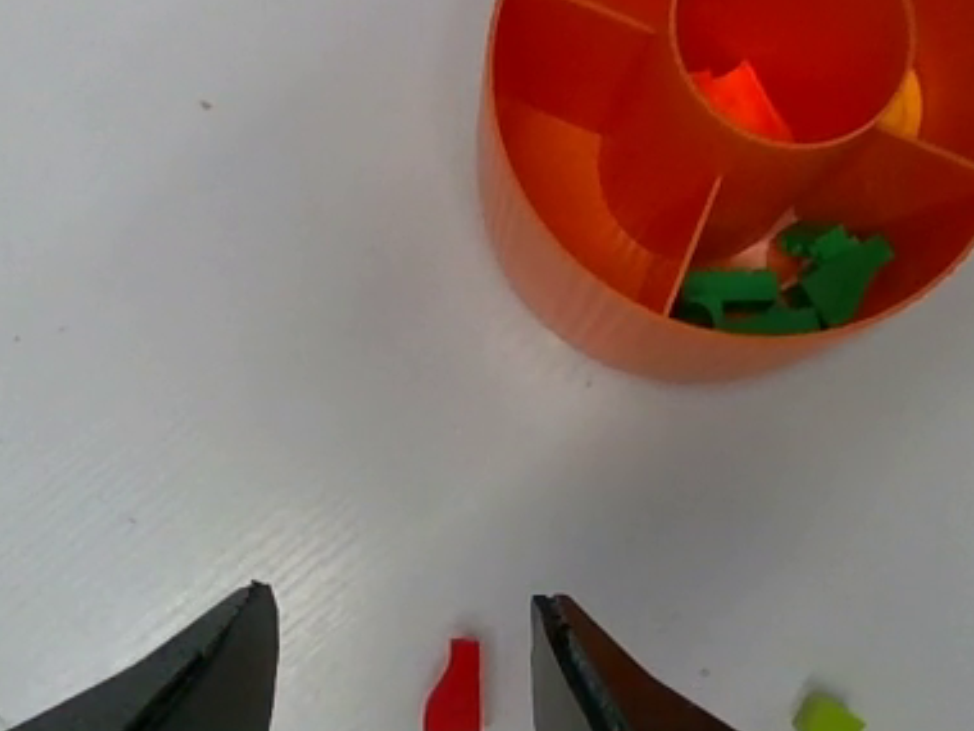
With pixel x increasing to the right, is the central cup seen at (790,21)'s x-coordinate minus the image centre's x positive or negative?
positive
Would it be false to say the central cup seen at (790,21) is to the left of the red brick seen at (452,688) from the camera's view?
yes
